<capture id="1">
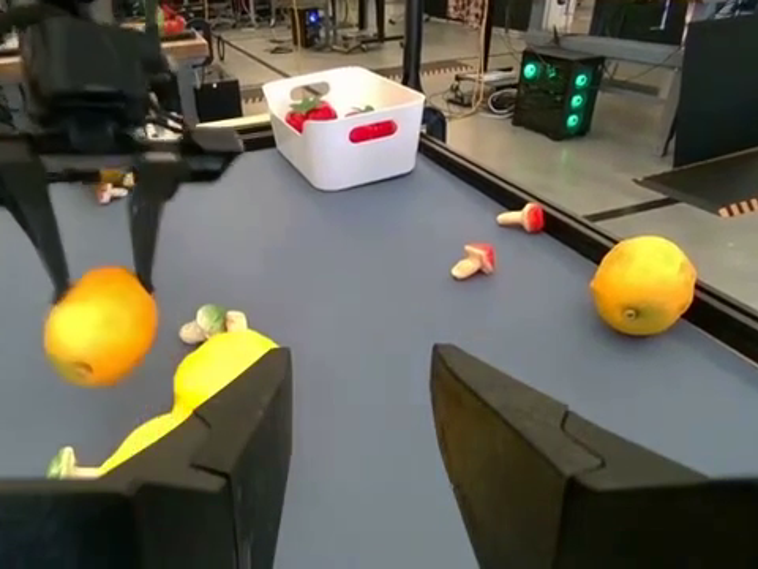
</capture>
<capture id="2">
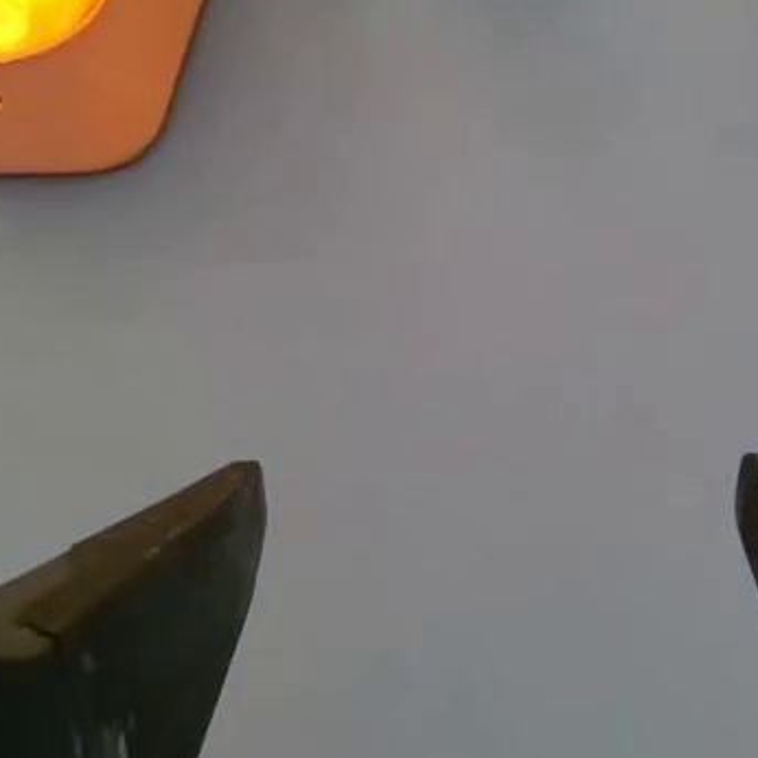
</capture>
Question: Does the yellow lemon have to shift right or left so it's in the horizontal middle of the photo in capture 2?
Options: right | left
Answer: right

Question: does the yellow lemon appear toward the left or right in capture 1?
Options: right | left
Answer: right

